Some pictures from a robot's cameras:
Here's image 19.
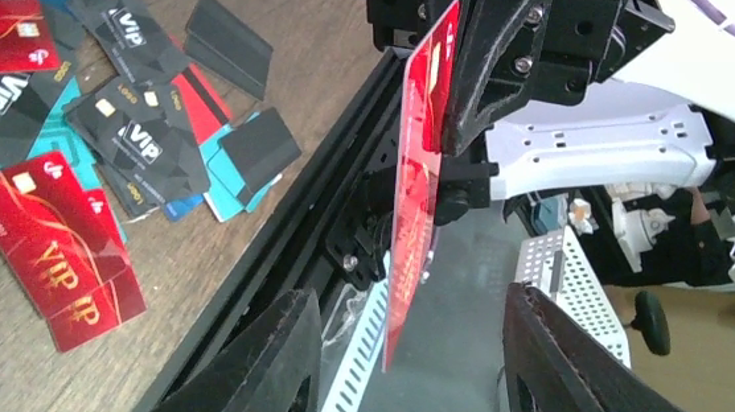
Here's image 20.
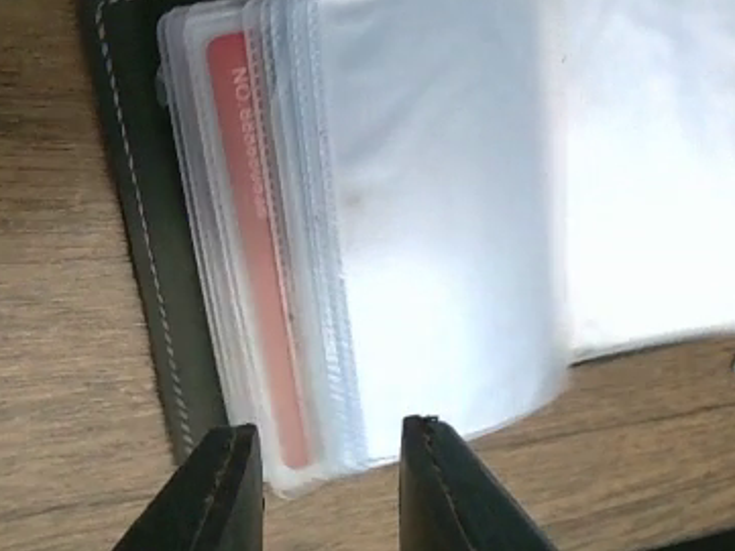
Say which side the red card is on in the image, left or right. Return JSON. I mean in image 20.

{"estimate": "left"}

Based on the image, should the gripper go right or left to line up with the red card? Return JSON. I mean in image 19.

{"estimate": "left"}

